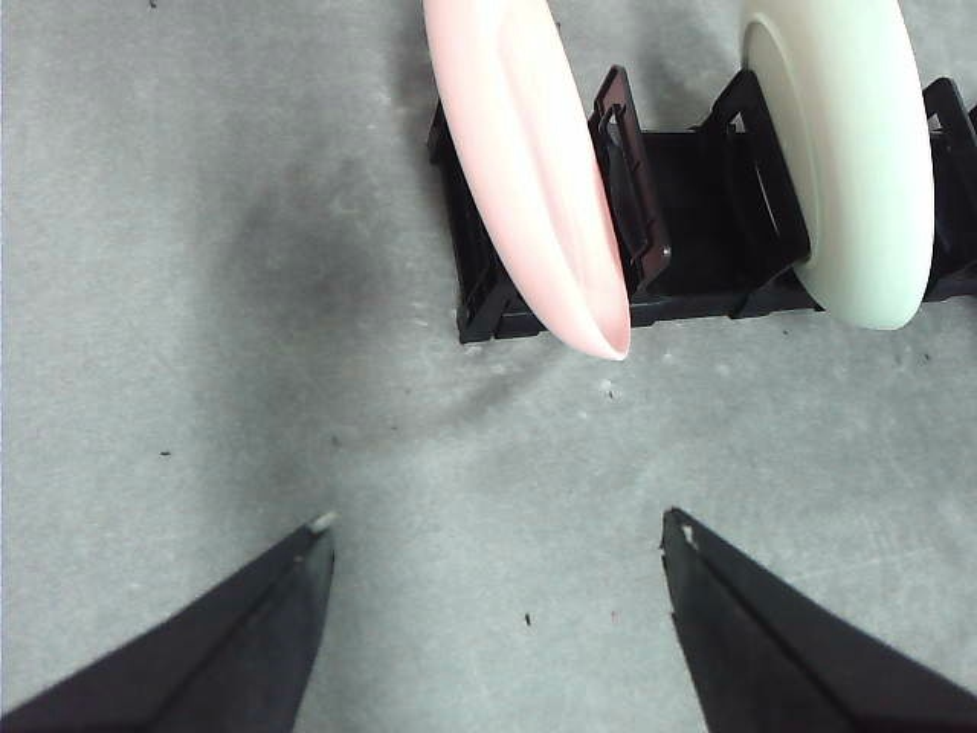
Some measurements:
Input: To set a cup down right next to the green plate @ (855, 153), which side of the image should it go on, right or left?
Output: right
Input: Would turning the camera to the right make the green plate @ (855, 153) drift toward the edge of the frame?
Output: no
